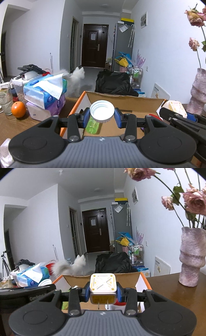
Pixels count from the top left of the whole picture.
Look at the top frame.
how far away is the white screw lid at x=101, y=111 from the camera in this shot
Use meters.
0.148 m.

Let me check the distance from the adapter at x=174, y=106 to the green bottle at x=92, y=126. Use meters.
0.208 m.

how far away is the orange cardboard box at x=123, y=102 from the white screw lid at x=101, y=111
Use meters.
0.225 m.

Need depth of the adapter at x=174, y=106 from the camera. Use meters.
0.128 m.

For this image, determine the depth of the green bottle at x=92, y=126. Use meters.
0.251 m.

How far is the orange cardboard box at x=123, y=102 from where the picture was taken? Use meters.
0.357 m.

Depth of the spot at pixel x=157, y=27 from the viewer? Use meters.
1.122 m.

